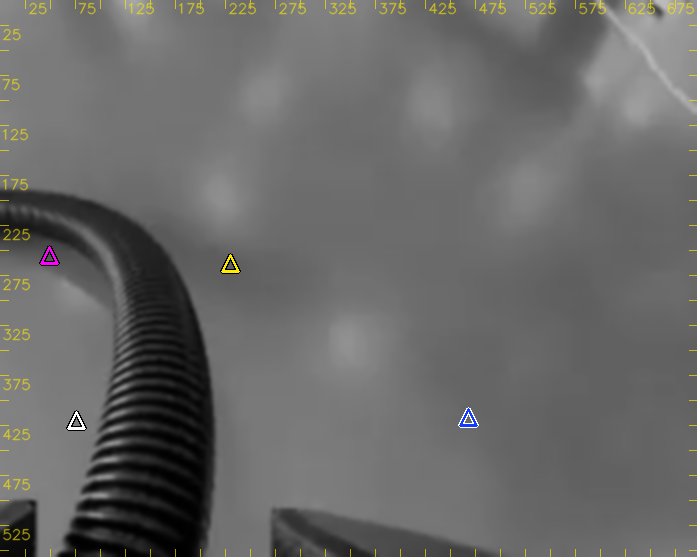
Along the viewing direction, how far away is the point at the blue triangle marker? about 0.334 m
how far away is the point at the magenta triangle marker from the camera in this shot about 0.312 m
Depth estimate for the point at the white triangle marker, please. about 0.252 m
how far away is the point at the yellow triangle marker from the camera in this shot about 0.350 m
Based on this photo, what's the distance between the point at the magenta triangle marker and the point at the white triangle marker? about 0.168 m
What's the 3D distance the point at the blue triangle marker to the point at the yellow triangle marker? about 0.231 m
